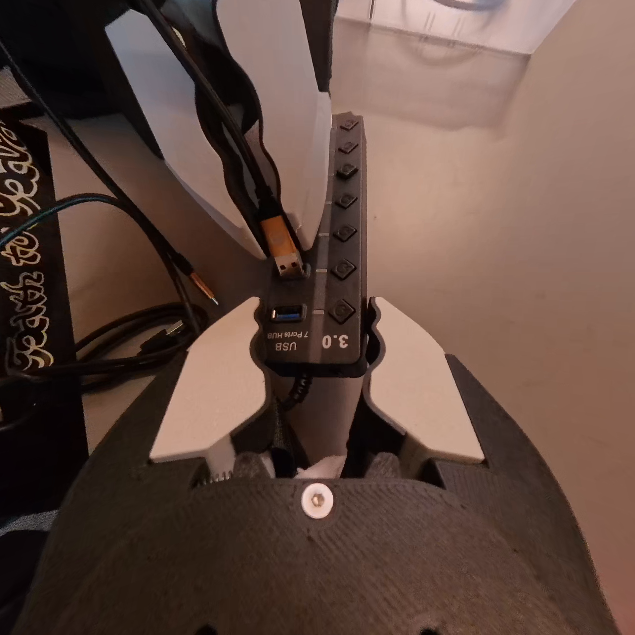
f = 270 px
Would you say point (328,110) sits under 20 centimetres away from the camera?
Yep.
Is point (454,96) out past 38 centimetres from the camera?
Nope.
What's the camera's distance to point (541,429)? In cm, please. Number only.
17.5
